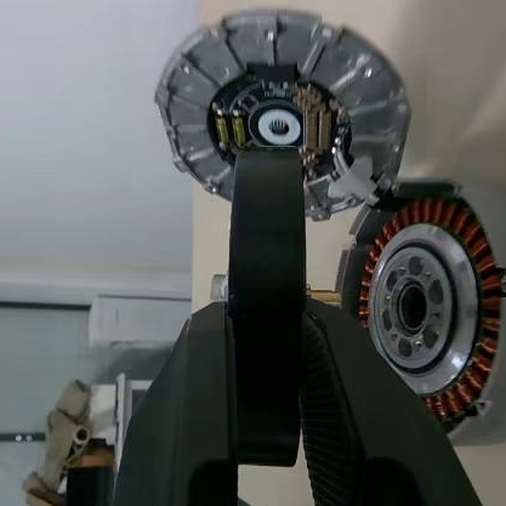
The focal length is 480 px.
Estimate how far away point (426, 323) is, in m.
0.162
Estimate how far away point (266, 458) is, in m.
0.092
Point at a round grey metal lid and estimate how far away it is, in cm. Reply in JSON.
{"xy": [267, 79], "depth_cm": 16.2}
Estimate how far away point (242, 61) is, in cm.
15.5
